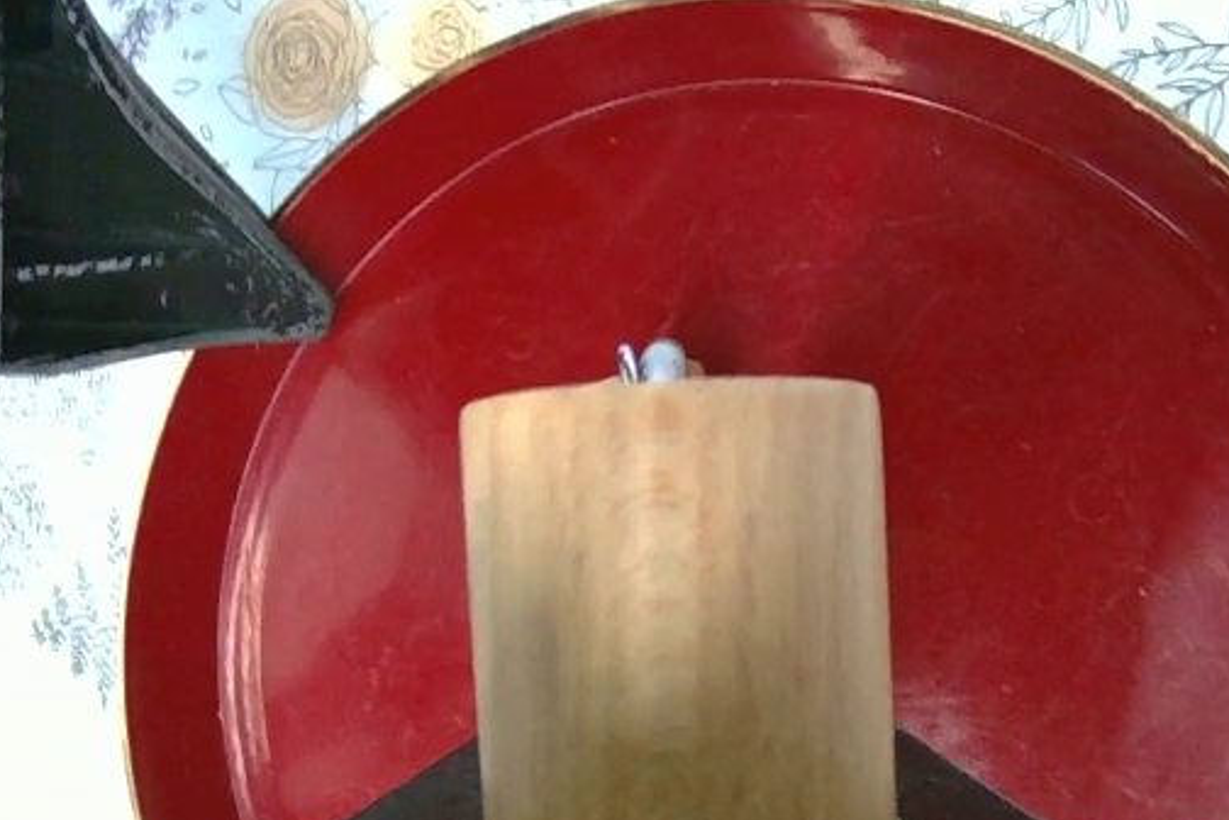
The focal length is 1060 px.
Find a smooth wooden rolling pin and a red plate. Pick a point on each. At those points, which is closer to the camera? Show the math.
Smooth wooden rolling pin: at (674, 501), depth ≈ 8.0 cm
Red plate: at (825, 184), depth ≈ 23.2 cm
Compare the depths: 8.0 < 23.2
Closer to the camera: smooth wooden rolling pin
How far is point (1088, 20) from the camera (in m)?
0.217
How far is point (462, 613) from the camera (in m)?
0.274
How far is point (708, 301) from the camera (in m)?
0.242
